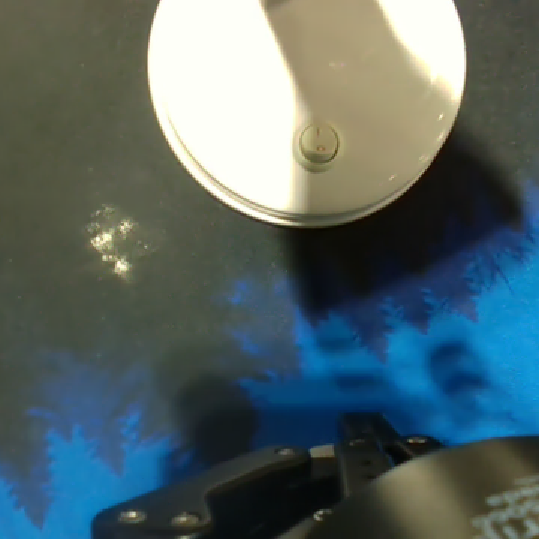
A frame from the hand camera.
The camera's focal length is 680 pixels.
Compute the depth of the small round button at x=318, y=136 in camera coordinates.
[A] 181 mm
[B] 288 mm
B
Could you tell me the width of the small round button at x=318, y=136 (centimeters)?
1.7 cm.
